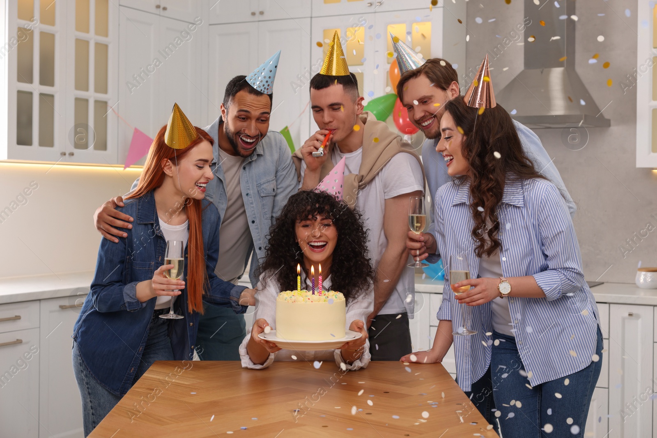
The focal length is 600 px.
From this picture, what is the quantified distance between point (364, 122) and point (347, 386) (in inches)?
42.2

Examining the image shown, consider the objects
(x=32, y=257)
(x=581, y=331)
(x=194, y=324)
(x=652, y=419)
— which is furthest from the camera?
(x=32, y=257)

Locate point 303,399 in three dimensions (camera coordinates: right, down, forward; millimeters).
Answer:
(-58, 420, 1399)

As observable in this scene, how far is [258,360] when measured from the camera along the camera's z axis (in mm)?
1647

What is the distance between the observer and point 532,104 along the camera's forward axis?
3.49 meters

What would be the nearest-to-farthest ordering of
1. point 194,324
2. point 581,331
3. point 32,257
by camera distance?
1. point 581,331
2. point 194,324
3. point 32,257

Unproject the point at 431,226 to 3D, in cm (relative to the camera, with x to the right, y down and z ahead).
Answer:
(38, 3, 219)

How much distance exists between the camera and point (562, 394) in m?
1.63

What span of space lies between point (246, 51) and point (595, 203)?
2427 millimetres

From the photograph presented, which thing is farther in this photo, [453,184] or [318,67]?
[318,67]

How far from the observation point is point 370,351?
2105 mm

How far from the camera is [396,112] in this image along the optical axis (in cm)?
360

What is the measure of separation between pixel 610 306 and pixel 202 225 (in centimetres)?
216

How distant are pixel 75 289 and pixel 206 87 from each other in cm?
168

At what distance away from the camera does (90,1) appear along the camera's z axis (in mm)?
3416

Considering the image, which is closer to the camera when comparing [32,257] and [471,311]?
[471,311]

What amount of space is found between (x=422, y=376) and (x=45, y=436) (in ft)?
7.26

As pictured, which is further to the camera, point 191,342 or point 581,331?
point 191,342

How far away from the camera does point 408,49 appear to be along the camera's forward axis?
7.50ft

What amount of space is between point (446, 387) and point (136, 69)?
2.94 m

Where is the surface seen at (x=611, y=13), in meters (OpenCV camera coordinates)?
(1.69, -1.23, 3.59)

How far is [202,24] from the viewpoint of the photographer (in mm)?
4090

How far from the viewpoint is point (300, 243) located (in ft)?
6.37
